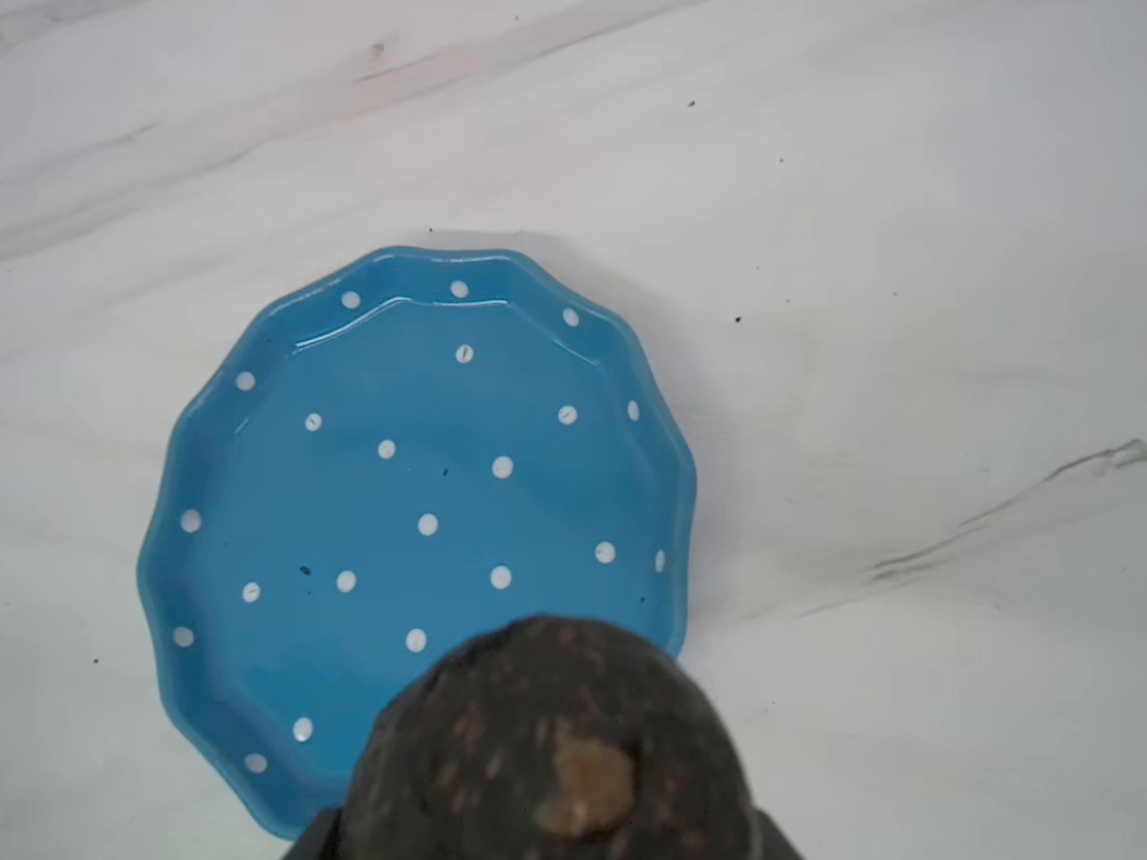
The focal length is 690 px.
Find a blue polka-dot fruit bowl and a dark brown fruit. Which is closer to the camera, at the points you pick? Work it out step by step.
Blue polka-dot fruit bowl: pixel (429, 462), depth ~ 25.3 cm
Dark brown fruit: pixel (552, 839), depth ~ 5.8 cm
Depths: 5.8 < 25.3
Closer: dark brown fruit
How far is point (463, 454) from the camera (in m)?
0.250
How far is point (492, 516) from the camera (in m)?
0.243
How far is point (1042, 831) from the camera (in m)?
0.200
